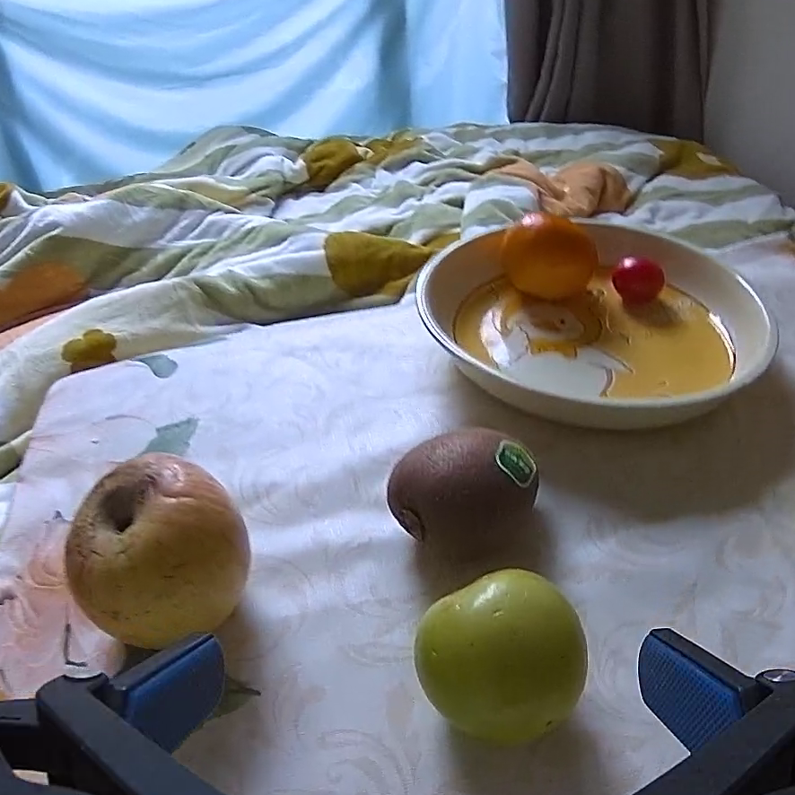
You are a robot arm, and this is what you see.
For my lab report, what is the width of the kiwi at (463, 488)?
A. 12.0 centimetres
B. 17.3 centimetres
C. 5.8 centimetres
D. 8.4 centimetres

C.

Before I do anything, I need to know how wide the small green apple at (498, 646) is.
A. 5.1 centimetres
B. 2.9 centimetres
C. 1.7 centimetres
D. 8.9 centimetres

A.

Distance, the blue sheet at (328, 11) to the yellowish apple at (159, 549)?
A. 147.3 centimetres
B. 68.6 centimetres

A.

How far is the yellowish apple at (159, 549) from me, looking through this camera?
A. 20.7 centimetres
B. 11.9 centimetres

A.

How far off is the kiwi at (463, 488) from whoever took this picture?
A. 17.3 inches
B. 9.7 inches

B.

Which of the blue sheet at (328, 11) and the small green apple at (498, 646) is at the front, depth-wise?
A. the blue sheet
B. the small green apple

B.

